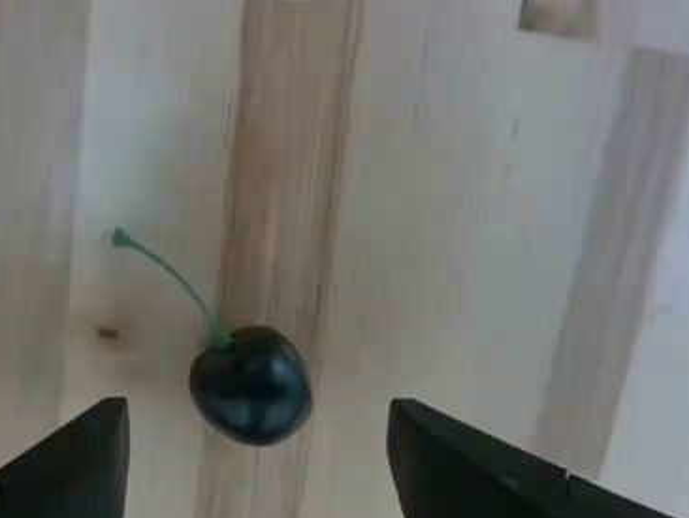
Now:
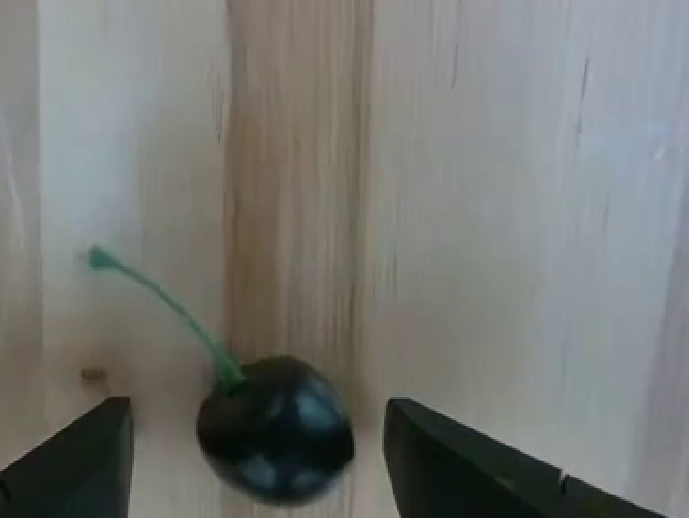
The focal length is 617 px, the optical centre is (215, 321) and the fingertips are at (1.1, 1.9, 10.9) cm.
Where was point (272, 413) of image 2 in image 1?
[251, 369]
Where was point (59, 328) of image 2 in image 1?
[83, 292]
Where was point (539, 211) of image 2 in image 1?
[474, 227]
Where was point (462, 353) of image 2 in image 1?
[405, 328]
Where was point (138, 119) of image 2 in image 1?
[162, 126]
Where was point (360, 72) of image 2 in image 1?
[341, 107]
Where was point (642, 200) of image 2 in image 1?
[555, 228]
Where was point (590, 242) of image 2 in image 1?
[512, 254]
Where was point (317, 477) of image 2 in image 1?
[282, 423]
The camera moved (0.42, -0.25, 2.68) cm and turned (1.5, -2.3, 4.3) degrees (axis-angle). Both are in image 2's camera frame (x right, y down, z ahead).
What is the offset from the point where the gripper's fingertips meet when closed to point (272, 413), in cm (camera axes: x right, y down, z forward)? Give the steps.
Same point in image 1: (251, 369)
Lens distortion: small
Without the rotation = (251, 369) rotated by (-1.5, 2.3, -4.3) degrees = (280, 382)
Parallax in y = 382 - 413 = -31 px
Pixels from centre = 382 - 321 = 61 px
Depth = (focal length × move down - pixels from centre × move ahead) / parallax = (617 × (-0.25) - 61 × 2.68) / (-31) = (-154.25 - 163.48) / (-31) = -317.73 / (-31) = 10.2 cm
Right of the camera = (x - centre x) × depth / focal length = (272 - 215) × 10.2 / 617 = 0.9 cm
Down from the camera = (y - centre y) × depth / focal length = (413 - 321) × 10.2 / 617 = 1.5 cm
Offset = (right, down, depth) - fingertips = (0.9, 1.5, 10.2) - (1.1, 1.9, 10.9) = (-0.2, -0.4, -0.7) cm
Between the fingers? yes
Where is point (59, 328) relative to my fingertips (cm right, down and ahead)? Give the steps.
Same point in image 1: (83, 292)
Lens distortion: small
Without the rotation = (83, 292) rotated by (-1.5, 2.3, -4.3) degrees = (108, 317)
Parallax in x = 108 - 59 = 49 px
Pixels from centre = 108 - 215 = -107 px
Depth = (focal length × move right - pixels from centre × move ahead) / parallax = (617 × 0.42 - (-107) × 2.68) / 49 = (259.14 - (-286.76)) / 49 = 545.9 / 49 = 11.1 cm
Right of the camera = (x - centre x) × depth / focal length = (59 - 215) × 11.1 / 617 = -2.8 cm
Down from the camera = (y - centre y) × depth / focal length = (328 - 321) × 11.1 / 617 = 0.1 cm
Offset = (right, down, depth) - fingertips = (-2.8, 0.1, 11.1) - (1.1, 1.9, 10.9) = (-3.9, -1.8, 0.2) cm
Between the fingers? maybe
